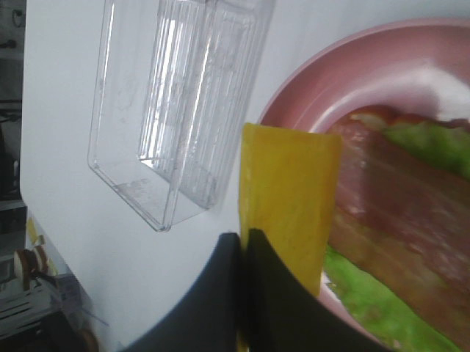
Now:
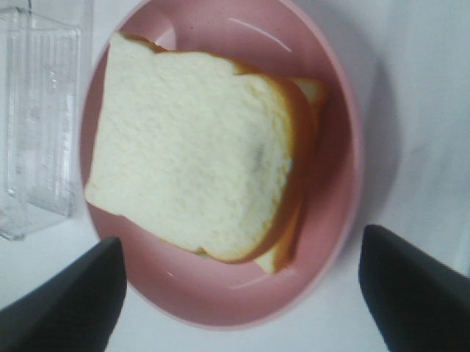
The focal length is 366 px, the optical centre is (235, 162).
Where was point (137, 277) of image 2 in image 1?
hidden
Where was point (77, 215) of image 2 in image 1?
[213, 210]
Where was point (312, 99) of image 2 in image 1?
out of view
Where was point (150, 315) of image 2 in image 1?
hidden
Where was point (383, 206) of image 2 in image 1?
out of view
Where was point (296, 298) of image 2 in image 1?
out of view
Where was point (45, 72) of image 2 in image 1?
[207, 52]
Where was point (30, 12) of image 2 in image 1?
out of view
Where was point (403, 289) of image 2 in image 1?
on the gripper
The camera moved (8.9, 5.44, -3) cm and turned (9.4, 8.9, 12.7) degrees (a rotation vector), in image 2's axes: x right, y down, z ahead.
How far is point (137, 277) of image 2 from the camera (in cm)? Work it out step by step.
Match in image 1: hidden, so can't triangulate
Estimated depth ≈ 26.1 cm
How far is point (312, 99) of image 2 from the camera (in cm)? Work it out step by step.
Match in image 1: out of view, so can't triangulate
Estimated depth ≈ 18.2 cm
